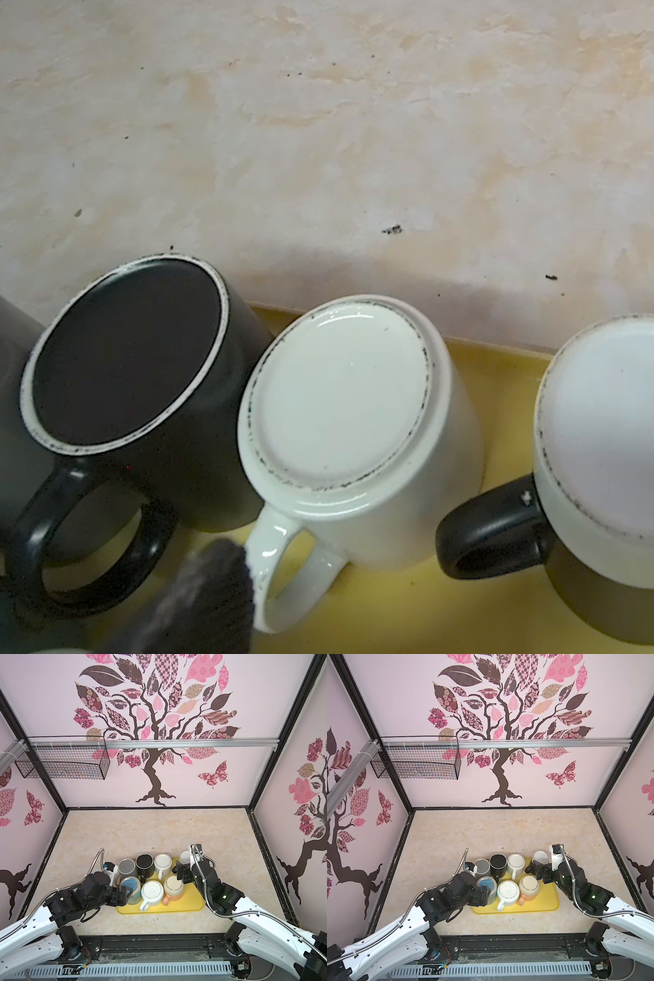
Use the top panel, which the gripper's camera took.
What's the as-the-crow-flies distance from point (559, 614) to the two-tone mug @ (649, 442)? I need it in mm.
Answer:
111 mm
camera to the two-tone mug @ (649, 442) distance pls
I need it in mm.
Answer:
170 mm
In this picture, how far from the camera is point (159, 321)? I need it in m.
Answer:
0.274 m
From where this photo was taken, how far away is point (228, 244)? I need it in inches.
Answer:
16.8 in
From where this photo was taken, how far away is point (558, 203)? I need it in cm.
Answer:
34.7 cm
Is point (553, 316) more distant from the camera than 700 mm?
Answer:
no
